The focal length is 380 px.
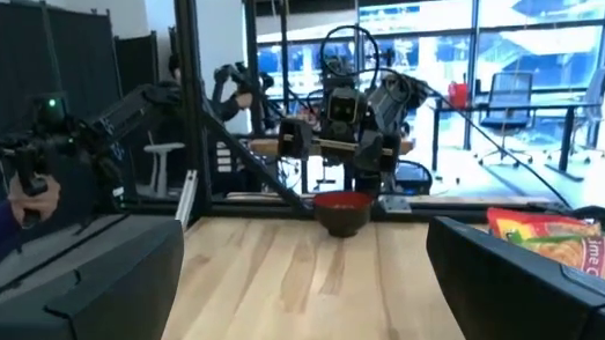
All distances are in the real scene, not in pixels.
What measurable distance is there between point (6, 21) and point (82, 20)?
2.720 ft

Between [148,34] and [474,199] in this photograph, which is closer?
[474,199]

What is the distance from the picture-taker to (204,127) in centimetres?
78.7

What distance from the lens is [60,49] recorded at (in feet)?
9.961

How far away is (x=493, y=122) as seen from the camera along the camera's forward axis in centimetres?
430.5

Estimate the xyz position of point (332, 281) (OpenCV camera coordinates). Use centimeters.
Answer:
(4.2, 16.0, 54.3)

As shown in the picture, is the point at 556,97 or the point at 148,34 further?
the point at 556,97

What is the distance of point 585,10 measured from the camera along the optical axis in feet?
13.244

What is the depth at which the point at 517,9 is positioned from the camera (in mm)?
4122

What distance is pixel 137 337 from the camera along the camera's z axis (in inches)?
3.04

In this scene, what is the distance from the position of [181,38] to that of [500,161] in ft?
14.130

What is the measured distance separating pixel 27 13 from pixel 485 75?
14.384 ft

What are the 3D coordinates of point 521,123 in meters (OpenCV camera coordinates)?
(2.379, -0.511, 4.258)

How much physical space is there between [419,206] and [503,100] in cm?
408.1

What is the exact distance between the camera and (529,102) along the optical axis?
422.8 centimetres

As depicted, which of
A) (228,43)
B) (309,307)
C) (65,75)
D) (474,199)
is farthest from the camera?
(228,43)

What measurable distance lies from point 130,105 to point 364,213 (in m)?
0.617

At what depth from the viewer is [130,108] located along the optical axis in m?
0.889

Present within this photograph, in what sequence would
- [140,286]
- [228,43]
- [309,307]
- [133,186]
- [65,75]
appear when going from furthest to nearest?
[228,43] → [65,75] → [133,186] → [309,307] → [140,286]

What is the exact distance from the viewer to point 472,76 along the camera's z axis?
13.988ft

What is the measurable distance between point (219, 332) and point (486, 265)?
40.6cm

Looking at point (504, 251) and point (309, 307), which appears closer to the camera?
point (504, 251)

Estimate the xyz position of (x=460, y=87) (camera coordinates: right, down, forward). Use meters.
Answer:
(1.737, -0.911, 4.274)
